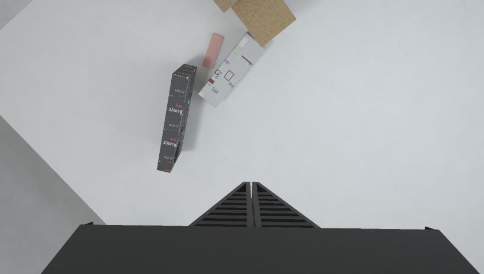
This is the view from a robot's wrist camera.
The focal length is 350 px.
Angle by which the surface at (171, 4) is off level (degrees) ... 0 deg
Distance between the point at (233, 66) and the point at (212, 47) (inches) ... 2.4 inches
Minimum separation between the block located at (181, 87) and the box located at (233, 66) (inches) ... 0.6 inches
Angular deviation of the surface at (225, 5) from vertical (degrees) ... 66 deg
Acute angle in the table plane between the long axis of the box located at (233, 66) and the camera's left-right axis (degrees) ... 50 deg
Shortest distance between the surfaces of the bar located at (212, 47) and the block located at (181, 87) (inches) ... 0.4 inches
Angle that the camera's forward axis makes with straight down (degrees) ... 22 deg
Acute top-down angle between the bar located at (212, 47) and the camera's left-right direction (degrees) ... 69 deg
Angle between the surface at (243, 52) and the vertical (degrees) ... 90 deg
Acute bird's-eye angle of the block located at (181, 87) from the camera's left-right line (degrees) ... 77 deg
